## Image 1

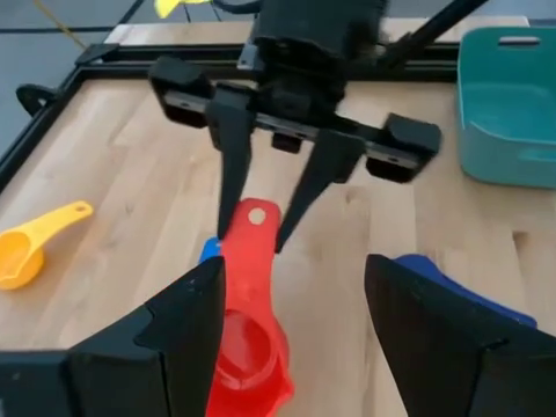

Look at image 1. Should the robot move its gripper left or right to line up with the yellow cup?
left
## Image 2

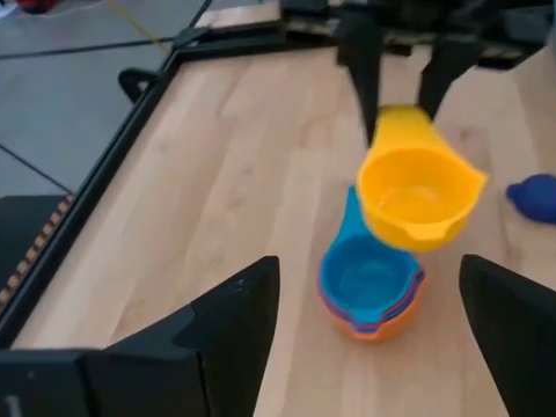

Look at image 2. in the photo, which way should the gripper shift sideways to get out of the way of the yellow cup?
left
